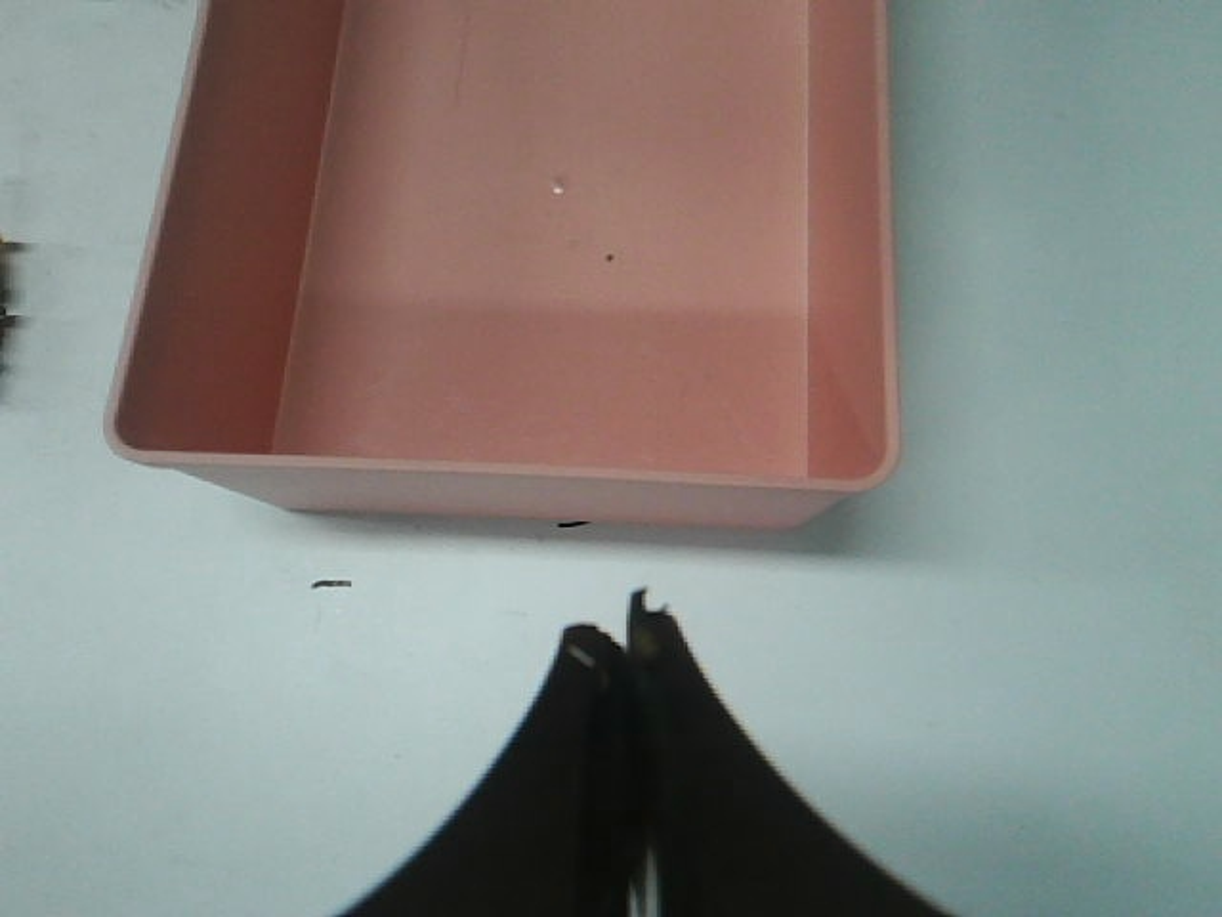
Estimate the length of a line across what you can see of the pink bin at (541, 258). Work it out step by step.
Real size ≈ 23.5 cm
Opposite edges: (146, 263), (890, 263)
Size in the image = 890 − 146 = 744 px
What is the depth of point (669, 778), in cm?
7.9
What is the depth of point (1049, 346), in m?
0.393
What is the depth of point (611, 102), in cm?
43.2
